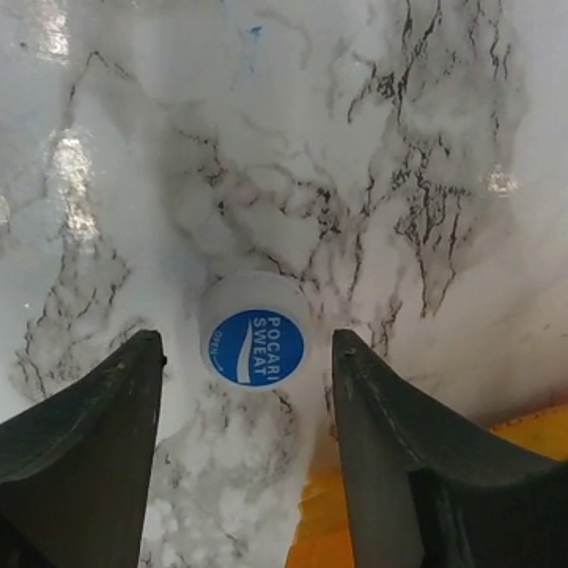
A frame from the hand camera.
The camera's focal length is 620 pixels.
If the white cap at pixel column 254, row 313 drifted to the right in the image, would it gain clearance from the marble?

No

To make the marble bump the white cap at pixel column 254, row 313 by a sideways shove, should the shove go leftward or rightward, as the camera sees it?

Leftward

